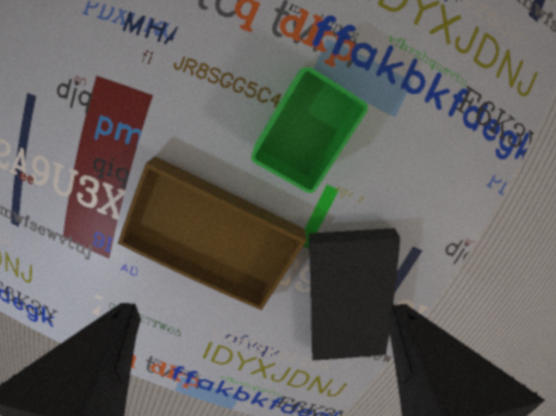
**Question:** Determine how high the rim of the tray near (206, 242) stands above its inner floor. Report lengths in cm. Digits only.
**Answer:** 2.0

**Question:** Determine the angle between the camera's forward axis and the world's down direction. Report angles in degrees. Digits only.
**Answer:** 22

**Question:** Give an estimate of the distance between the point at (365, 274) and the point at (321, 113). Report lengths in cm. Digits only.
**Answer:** 14.7

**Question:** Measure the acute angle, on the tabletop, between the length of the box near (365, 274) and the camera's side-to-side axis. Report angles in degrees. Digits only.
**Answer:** 86

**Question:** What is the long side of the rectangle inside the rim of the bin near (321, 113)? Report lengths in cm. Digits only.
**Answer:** 7.4

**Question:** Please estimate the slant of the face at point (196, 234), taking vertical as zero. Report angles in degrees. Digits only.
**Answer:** 90

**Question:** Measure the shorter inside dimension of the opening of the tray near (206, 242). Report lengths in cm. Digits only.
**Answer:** 7.6

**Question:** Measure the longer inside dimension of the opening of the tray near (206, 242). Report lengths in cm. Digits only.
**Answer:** 14.0

